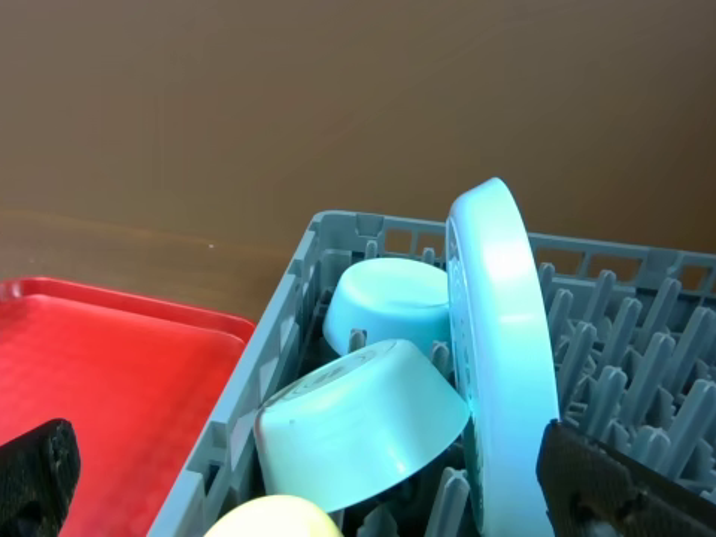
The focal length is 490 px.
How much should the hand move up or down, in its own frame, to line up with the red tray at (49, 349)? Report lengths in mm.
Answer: down 167 mm
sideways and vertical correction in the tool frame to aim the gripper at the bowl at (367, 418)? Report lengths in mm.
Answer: right 25 mm, then down 76 mm
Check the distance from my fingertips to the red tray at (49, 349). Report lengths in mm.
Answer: about 394 mm
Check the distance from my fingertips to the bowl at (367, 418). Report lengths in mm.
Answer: about 123 mm
